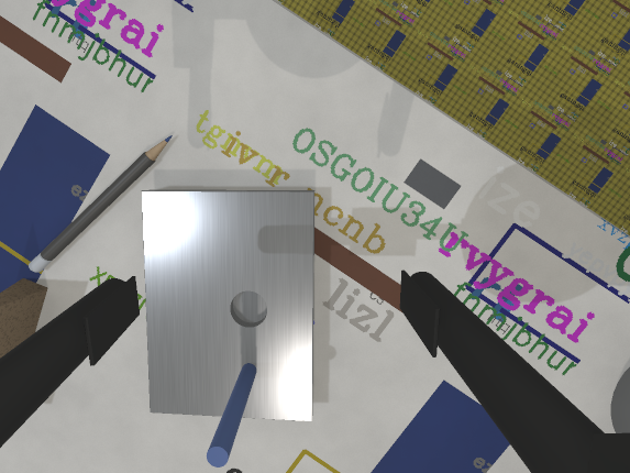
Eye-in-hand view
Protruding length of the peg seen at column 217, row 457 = 6.8cm
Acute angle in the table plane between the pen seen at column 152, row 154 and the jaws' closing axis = 40°
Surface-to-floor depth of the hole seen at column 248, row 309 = 0.7cm
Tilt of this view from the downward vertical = 10°
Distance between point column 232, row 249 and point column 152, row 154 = 8.3cm
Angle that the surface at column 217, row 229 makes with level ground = 0°
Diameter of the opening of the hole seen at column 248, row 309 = 2.4cm
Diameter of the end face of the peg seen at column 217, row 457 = 1.0cm
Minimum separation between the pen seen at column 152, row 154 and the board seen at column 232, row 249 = 1.3cm
